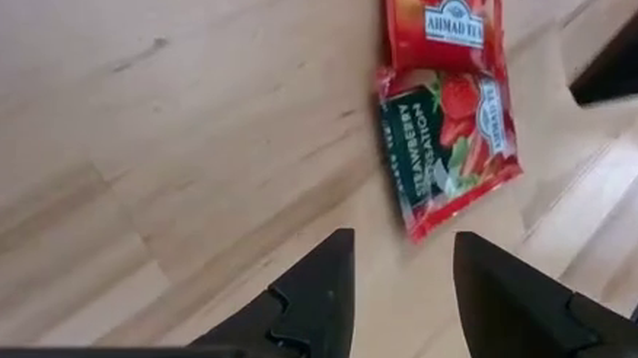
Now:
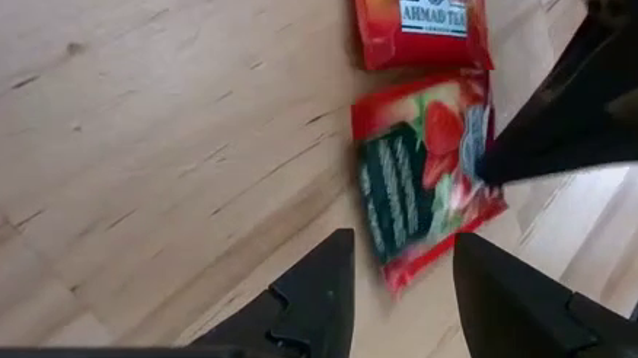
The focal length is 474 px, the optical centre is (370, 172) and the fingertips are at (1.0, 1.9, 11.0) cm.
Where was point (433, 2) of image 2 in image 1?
[455, 15]
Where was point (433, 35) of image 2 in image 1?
[453, 44]
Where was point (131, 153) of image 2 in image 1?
[197, 132]
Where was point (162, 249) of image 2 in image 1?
[216, 212]
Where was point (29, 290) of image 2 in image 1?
[113, 237]
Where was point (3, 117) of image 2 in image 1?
[103, 94]
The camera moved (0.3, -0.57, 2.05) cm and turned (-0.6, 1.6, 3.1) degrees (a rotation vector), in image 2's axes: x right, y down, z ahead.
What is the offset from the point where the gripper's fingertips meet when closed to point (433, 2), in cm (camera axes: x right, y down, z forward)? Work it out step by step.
Same point in image 1: (455, 15)
Lens distortion: small
With the camera's turn undone = (455, 15) rotated by (0.6, -1.6, -3.1) degrees = (433, 6)
Shift in y = 6 - 2 = 4 px, too small to triangulate
Depth ≈ 15.7 cm
Right of the camera = (x - centre x) * depth / focal length = (433 - 370) * 15.7 / 474 = 2.1 cm
Down from the camera = (y - centre y) * depth / focal length = (2 - 172) * 15.7 / 474 = -5.6 cm
From the fingertips = (right, down, depth) - fingertips = (2.1, -5.6, 15.7) - (1.0, 1.9, 11.0) = (1.1, -7.5, 4.7) cm
If I closed now, would that point be between the fingertips? no
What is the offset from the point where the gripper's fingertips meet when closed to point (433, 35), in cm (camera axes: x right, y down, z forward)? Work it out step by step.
Same point in image 1: (453, 44)
Lens distortion: small
With the camera's turn undone = (453, 44) rotated by (0.6, -1.6, -3.1) degrees = (432, 35)
Shift in x = 432 - 433 = -1 px, too small to triangulate
Depth ≈ 15.6 cm
Right of the camera = (x - centre x) * depth / focal length = (433 - 370) * 15.6 / 474 = 2.1 cm
Down from the camera = (y - centre y) * depth / focal length = (35 - 172) * 15.6 / 474 = -4.5 cm
From the fingertips = (right, down, depth) - fingertips = (2.1, -4.5, 15.6) - (1.0, 1.9, 11.0) = (1.1, -6.4, 4.6) cm
If I closed now, would that point be between the fingertips? no
